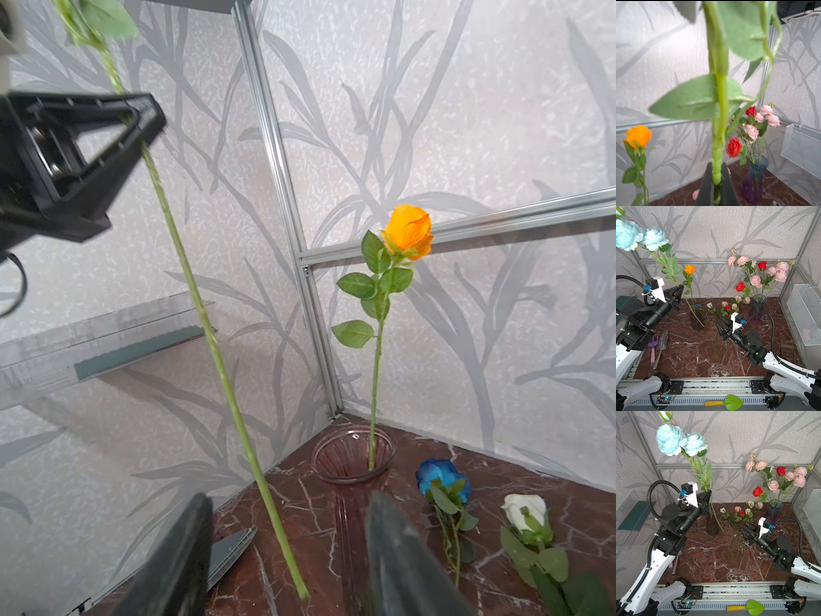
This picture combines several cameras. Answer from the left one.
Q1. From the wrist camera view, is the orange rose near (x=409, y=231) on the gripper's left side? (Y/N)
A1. N

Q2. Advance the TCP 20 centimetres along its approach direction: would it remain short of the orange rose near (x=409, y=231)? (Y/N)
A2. Y

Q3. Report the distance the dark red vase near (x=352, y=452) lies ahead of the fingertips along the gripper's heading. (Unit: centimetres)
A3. 24.1 centimetres more.

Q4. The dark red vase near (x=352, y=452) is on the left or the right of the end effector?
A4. Right, I think.

